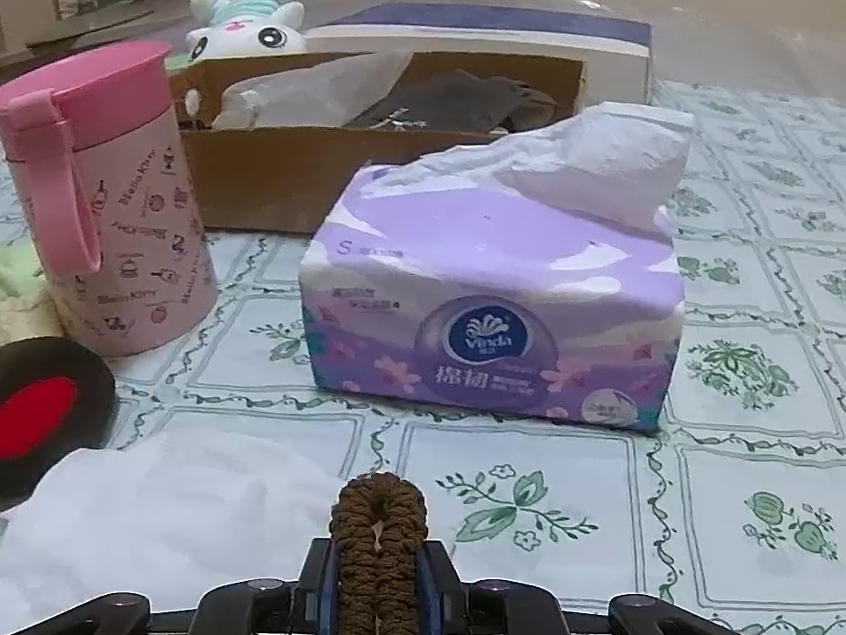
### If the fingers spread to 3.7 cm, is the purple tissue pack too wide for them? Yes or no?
Yes

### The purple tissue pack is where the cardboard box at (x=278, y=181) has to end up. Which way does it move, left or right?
Right

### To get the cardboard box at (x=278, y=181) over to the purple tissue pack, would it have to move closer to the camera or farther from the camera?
Closer

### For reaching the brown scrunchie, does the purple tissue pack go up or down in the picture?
Down

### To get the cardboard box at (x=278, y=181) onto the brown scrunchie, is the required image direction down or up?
Down

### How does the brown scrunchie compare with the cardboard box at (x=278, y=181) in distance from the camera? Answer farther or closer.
Closer

